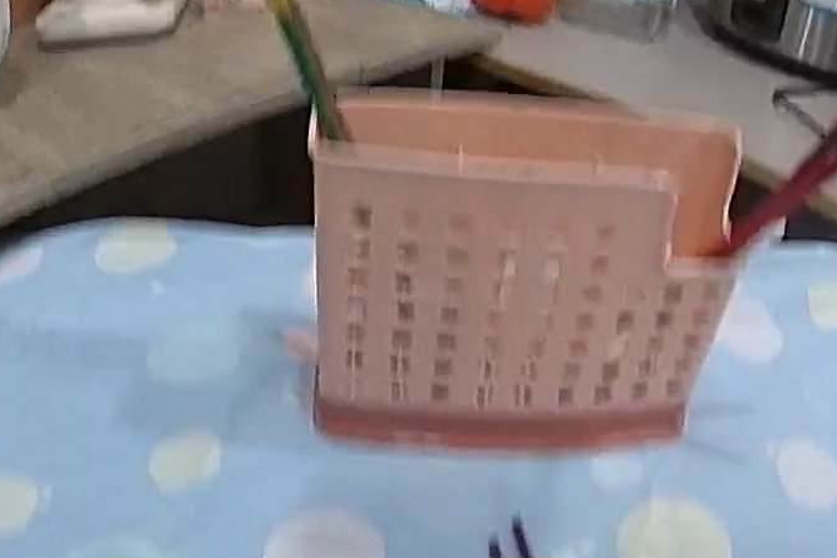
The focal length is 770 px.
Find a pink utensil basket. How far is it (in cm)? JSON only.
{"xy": [517, 282], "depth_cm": 29.9}
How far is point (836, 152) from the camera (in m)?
0.242
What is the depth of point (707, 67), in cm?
75.9
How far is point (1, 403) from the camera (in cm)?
36.9
